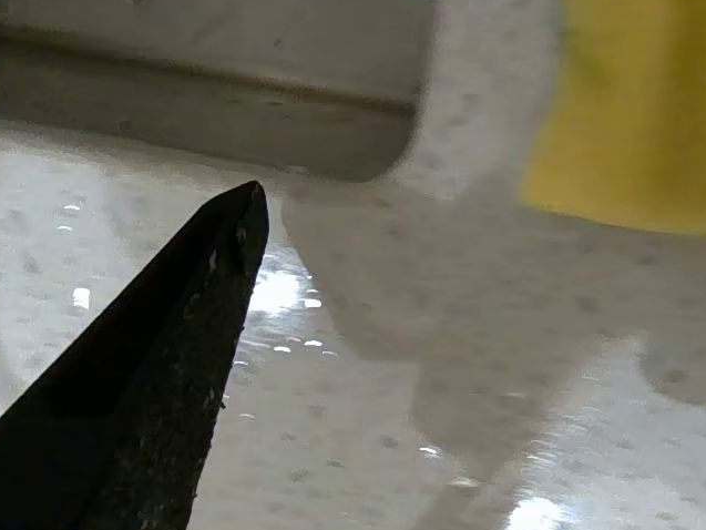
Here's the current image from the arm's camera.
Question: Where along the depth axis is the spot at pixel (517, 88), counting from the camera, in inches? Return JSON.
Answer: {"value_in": 5.1}

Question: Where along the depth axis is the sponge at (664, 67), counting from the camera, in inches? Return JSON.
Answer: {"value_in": 4.1}

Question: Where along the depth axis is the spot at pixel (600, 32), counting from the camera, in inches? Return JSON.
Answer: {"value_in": 4.2}

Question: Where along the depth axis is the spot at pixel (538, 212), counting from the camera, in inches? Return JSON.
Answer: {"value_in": 5.2}

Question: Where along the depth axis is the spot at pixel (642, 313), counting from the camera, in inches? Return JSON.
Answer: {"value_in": 5.1}

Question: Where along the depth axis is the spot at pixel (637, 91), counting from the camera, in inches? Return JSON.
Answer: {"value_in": 4.2}

